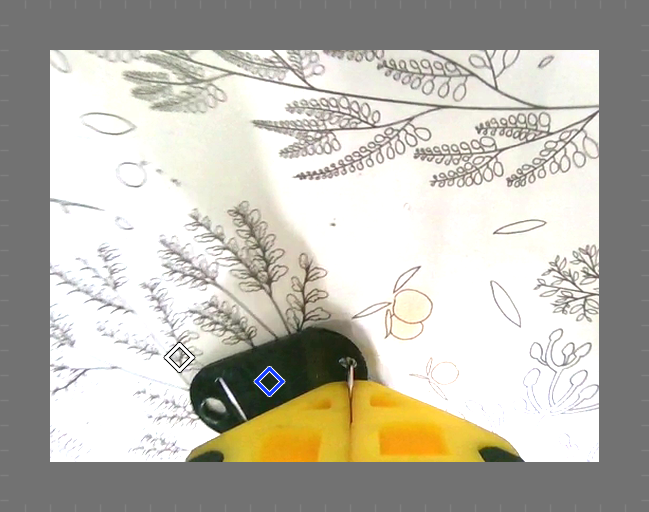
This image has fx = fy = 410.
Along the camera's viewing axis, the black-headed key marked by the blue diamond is 10 cm out.
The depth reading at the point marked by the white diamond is 11 cm.
